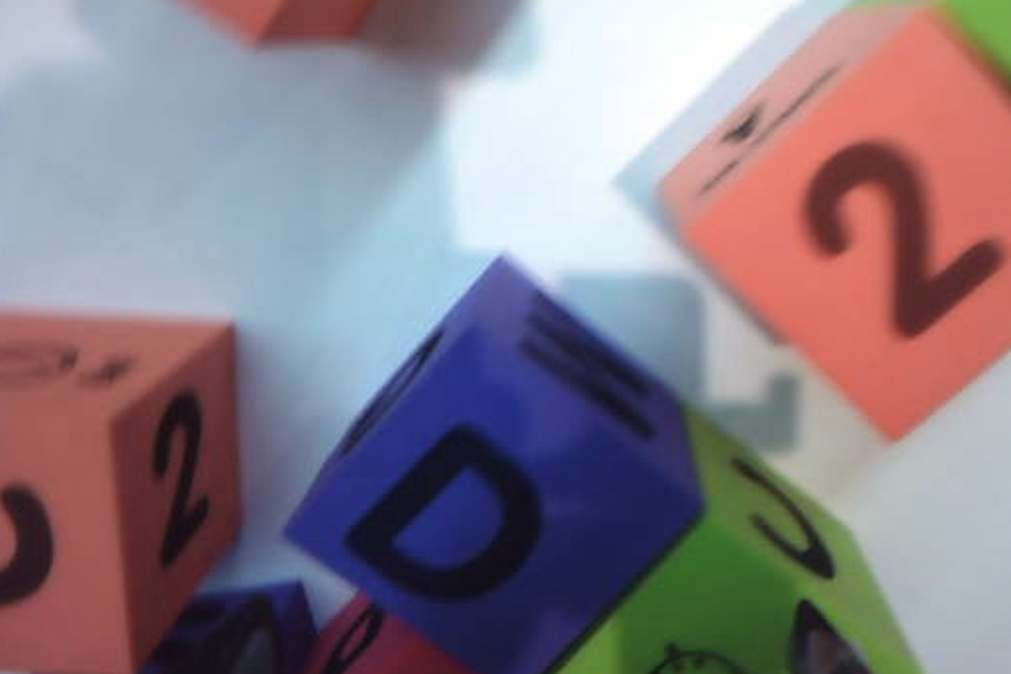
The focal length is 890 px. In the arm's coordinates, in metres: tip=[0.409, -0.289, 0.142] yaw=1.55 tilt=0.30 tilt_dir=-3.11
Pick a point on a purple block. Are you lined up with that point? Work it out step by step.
Purple block: at (512, 481)
Going straight down, the gripper lands at: (566, 446)
Offset right in the image ≈ -0.009 m
Offset up in the image ≈ -0.006 m
Image right, in the arm's axes = (cos(yaw), sin(yaw)) = (cos(1.55), sin(1.55)) = (0.021, 1.000)
Image up, in the arm's axes = (-sin(yaw), cos(yaw)) = (-1.000, 0.021)
Move = offset right * image right + offset up * image up = -0.009 * (0.021, 1.000) + (-0.006) * (-1.000, 0.021) = (0.006, -0.009) m
Goal = tip + move = (0.409, -0.289) + (0.006, -0.009) = (0.415, -0.298) m
Length of the move = sqrt(0.006^2 + (-0.009)^2) = 0.011 m
Lined up (within 0.02 m)? 0.011 < 0.02, so yes
